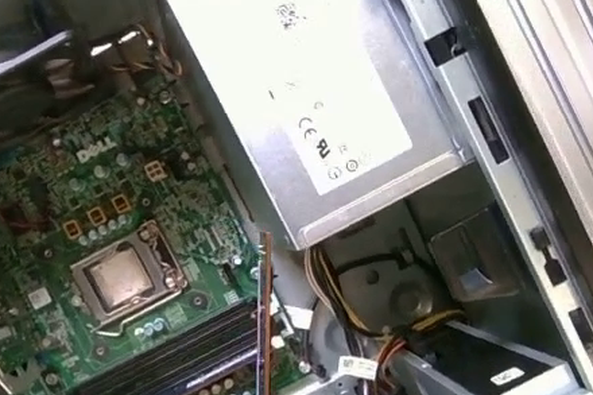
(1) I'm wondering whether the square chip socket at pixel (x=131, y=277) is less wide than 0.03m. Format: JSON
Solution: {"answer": false}
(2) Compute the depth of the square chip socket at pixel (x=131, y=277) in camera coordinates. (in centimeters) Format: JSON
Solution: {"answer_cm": 35.7}
